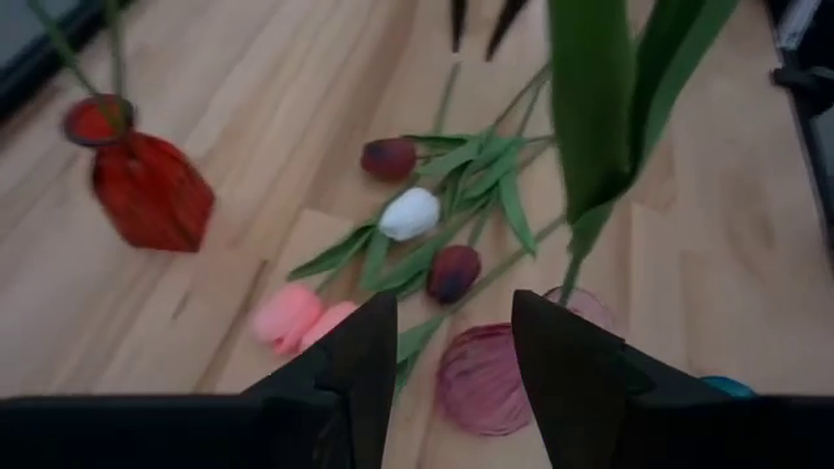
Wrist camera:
### Would a small move of the gripper to the camera's left take it farther from the pink tulip near (x=288, y=314)?
(1) no
(2) yes
(1)

### If the camera photo were rotated 360 degrees, which side of the white flower near (x=409, y=219) would the vase near (x=154, y=194) appear on: left or right?
(1) left
(2) right
(1)

### If I nudge the vase near (x=154, y=194) closer to the white flower near (x=409, y=219), which way does it travel in the photo, left or right?
(1) left
(2) right
(2)

### Moving your eyes upward from the bottom of the picture, which do you hit first: the pink tulip near (x=288, y=314) or the vase near (x=154, y=194)?
(1) the vase
(2) the pink tulip
(2)

### In normalised coordinates running from -1 at the right edge to +1 at the left edge, is the pink tulip near (x=288, y=314)'s horizontal coordinate positive or negative?
(1) positive
(2) negative
(1)

